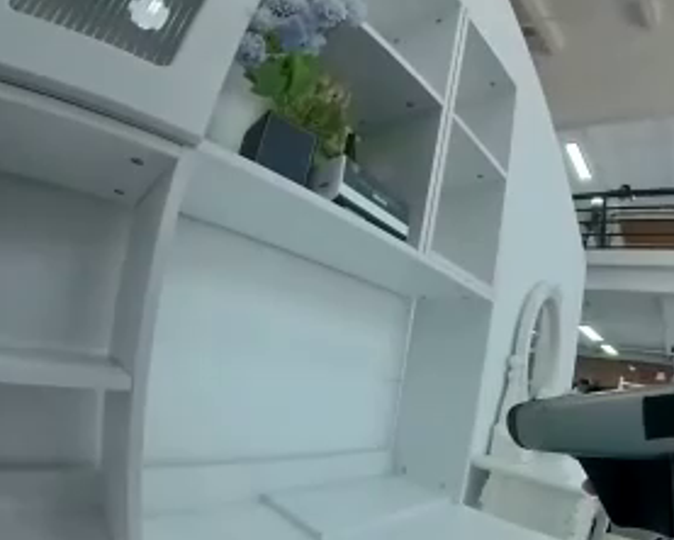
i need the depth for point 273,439 It's 70.2cm away.
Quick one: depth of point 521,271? The depth is 152.1cm.
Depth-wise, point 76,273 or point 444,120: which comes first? The nearer one is point 76,273.
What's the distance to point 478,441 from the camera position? Approximately 123.0cm.
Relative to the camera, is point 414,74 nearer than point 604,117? Yes
